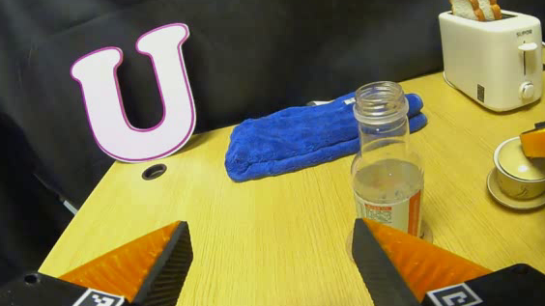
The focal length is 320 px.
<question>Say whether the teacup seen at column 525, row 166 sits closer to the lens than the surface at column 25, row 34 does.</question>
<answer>yes</answer>
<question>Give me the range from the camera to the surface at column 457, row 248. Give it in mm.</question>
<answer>248 mm</answer>
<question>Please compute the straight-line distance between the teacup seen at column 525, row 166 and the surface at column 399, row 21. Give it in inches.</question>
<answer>17.2 in</answer>
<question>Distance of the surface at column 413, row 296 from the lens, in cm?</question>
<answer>8.4 cm</answer>
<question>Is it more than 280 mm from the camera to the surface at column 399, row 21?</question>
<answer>yes</answer>
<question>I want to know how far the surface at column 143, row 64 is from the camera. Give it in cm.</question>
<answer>55.8 cm</answer>
